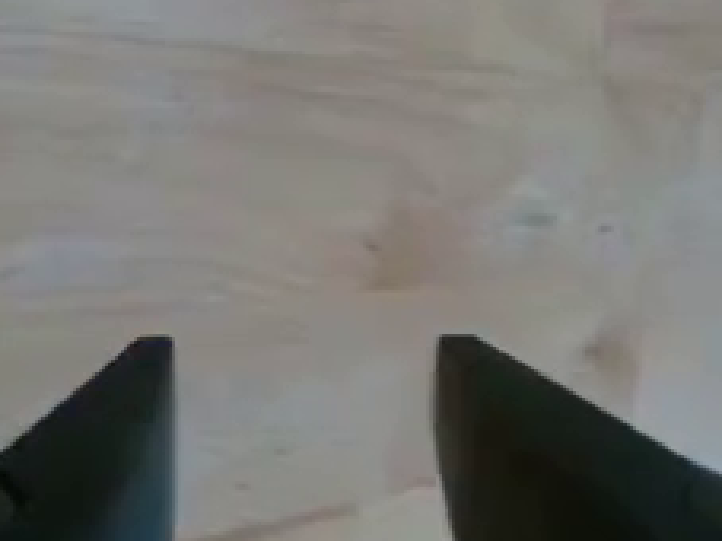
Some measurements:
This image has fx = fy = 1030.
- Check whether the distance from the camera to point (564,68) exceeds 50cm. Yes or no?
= no
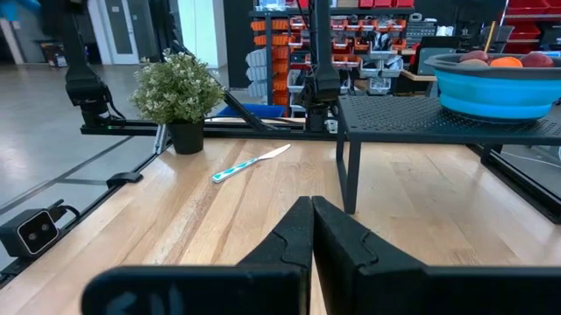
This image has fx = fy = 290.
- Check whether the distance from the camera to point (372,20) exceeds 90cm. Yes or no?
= yes
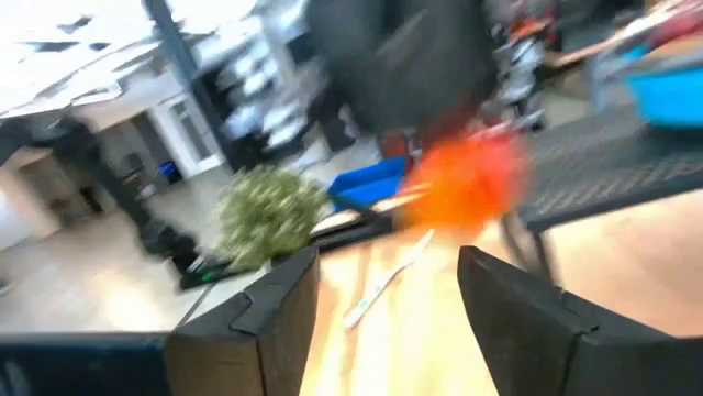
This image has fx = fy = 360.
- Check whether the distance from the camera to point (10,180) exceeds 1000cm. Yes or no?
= no
